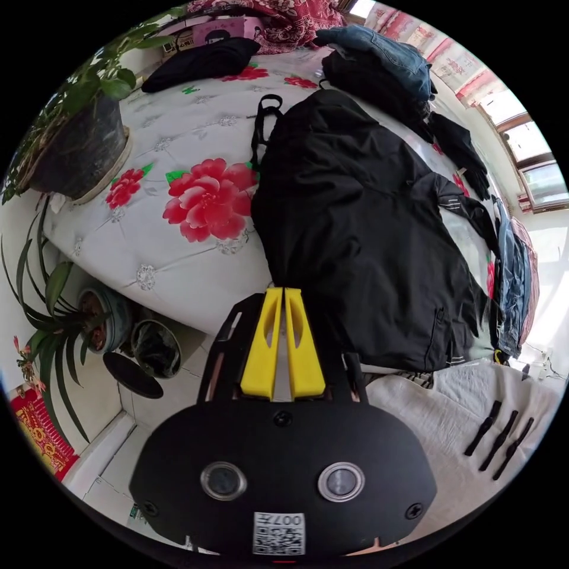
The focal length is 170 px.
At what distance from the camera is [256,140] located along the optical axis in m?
0.18

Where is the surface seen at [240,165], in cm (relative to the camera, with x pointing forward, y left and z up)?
(17.7, 5.8, 16.0)

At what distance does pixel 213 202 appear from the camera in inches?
6.71

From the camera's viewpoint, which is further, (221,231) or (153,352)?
(153,352)

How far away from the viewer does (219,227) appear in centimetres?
17.0

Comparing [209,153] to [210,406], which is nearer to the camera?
[210,406]

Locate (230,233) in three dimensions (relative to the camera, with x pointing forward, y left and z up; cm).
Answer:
(17.3, 6.1, 6.0)

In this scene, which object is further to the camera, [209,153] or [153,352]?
[153,352]

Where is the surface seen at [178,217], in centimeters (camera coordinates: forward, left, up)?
(16.2, 12.5, 8.4)

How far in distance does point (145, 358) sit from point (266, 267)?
2.479 ft

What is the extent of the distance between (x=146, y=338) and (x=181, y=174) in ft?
2.42

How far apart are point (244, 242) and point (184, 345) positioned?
635mm

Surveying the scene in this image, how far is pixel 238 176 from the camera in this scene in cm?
17.7

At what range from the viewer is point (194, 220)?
0.17 m

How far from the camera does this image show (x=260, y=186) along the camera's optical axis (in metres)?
0.17

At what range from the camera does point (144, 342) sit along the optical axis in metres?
0.56

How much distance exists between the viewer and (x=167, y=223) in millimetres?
159

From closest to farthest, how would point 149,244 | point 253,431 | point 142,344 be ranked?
1. point 253,431
2. point 149,244
3. point 142,344

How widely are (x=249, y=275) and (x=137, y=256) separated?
0.473 ft

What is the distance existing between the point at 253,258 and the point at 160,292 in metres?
0.12

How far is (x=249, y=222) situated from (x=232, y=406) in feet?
0.57

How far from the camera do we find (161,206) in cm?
15.8

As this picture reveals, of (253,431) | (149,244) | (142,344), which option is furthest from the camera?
(142,344)
